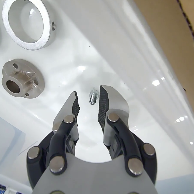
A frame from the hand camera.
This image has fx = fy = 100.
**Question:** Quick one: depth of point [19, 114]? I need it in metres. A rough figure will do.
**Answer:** 0.19 metres

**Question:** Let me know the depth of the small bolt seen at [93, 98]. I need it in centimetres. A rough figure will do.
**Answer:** 13 centimetres

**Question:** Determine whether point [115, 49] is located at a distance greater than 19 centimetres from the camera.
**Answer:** nope

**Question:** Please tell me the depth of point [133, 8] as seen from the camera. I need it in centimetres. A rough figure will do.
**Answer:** 9 centimetres

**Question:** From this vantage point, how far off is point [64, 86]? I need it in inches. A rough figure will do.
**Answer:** 6 inches

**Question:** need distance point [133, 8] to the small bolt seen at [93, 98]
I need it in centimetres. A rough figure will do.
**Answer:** 10 centimetres

